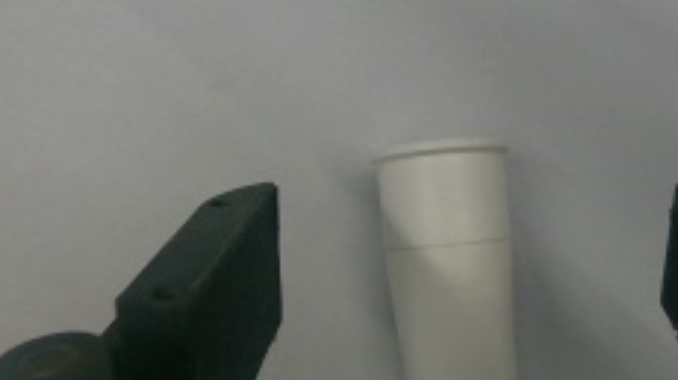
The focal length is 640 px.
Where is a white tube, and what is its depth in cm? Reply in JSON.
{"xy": [455, 322], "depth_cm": 11.2}
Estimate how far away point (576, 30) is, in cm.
13.9
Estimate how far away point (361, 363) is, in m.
0.133
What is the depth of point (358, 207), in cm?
13.6
